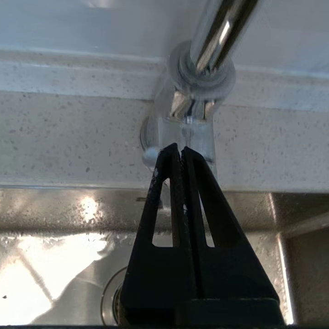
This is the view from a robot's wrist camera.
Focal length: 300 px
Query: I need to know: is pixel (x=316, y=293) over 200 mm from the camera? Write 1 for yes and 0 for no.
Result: 1
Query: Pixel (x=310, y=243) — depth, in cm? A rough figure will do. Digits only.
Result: 41
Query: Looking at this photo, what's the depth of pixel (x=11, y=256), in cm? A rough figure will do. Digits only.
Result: 41
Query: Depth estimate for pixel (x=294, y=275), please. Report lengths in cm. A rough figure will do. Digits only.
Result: 43
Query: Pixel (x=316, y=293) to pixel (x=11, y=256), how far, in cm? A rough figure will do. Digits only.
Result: 42
